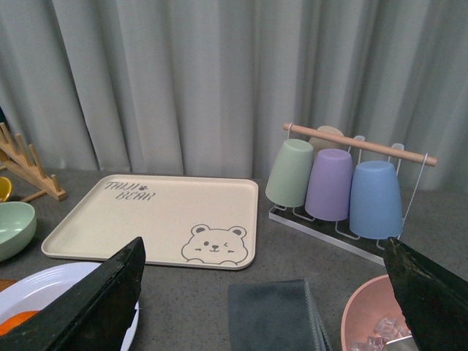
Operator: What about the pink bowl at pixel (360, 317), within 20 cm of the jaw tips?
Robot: no
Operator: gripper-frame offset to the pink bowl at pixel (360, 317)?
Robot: Move 13.7 cm to the right, 23.6 cm down and 13.4 cm forward.
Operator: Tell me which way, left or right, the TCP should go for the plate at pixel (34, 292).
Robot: Should be left.
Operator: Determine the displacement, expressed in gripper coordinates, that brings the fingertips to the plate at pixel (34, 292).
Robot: The fingertips will meet the plate at pixel (34, 292) after a gripper-frame move of 29.1 cm to the left, 27.3 cm down and 19.6 cm forward.
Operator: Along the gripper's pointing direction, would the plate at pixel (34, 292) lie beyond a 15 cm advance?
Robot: yes
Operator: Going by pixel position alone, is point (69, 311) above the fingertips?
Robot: No.
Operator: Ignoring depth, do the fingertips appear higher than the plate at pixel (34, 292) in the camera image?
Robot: Yes.
